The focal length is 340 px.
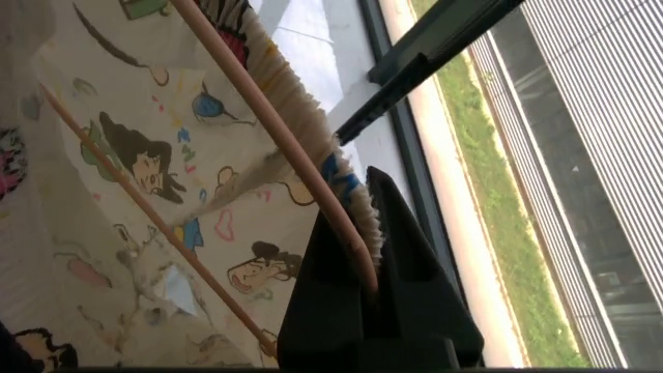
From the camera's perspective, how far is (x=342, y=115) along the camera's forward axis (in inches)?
47.59

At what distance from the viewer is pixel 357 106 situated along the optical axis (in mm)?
1266

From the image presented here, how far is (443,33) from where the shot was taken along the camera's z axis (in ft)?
3.678
